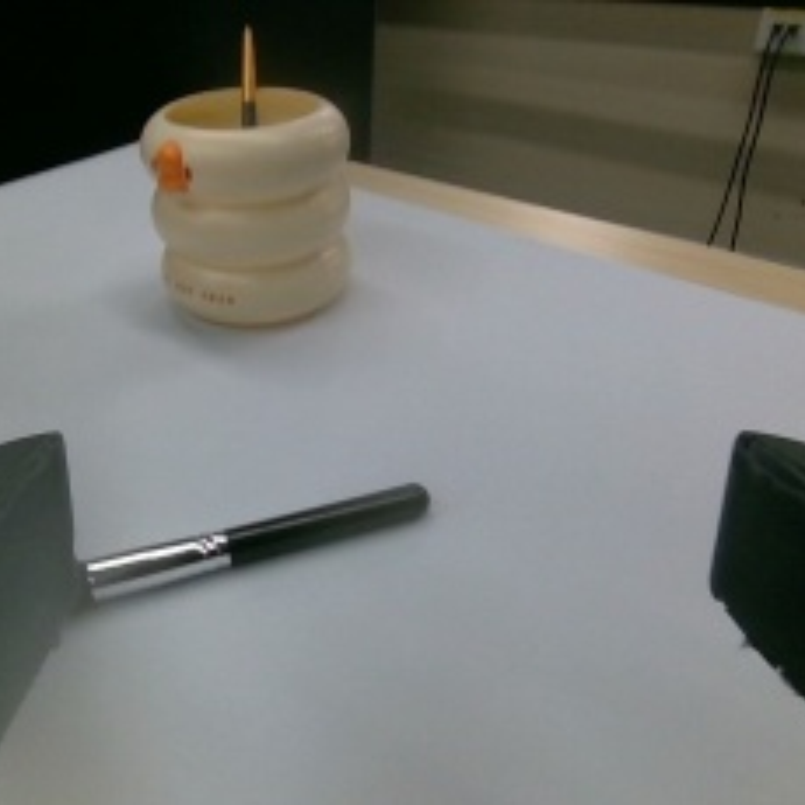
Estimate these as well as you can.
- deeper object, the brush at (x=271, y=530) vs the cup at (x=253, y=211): cup
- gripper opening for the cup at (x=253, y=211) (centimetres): 9.6
